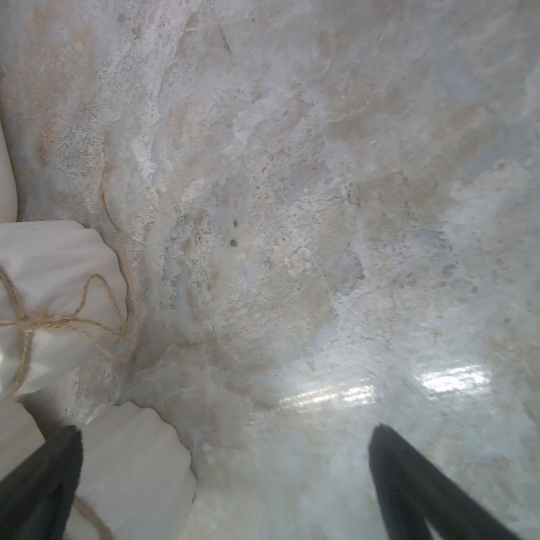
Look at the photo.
Is the white ribbed pot at (x=49, y=255) on the gripper's right or left side?
Left
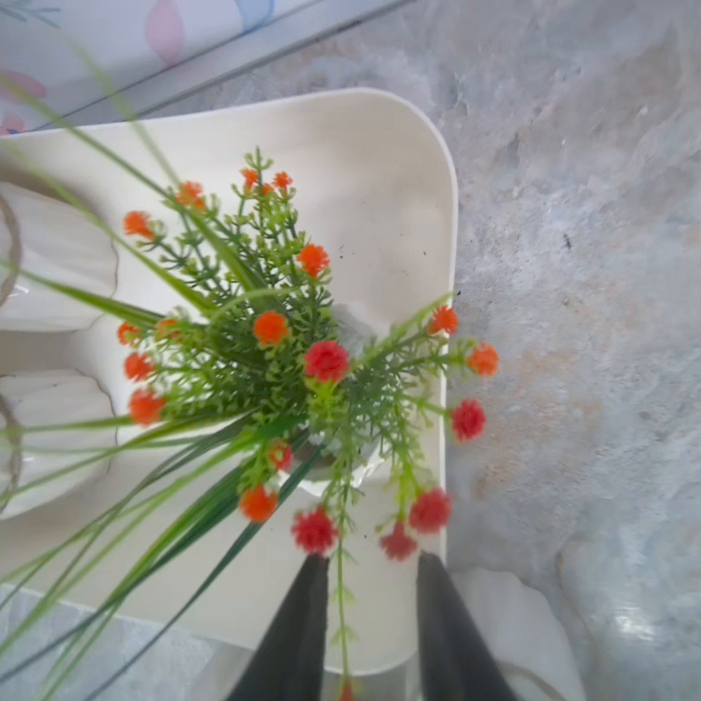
Is the white ribbed pot at (x=37, y=232) on the gripper's right or left side?
Left
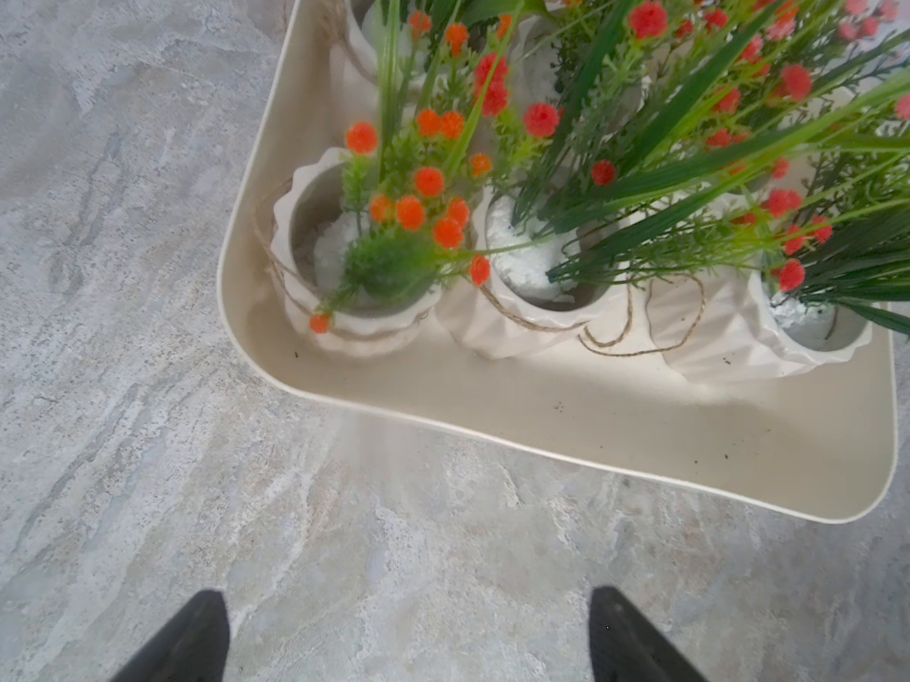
Is the red-blossomed pot at (x=738, y=346) on the gripper's right or left side?
Right
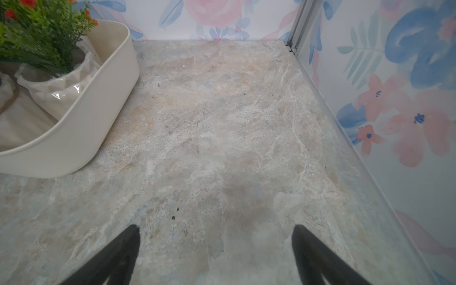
Is the outer pot at (x=60, y=150) on the gripper's right or left side?
Left
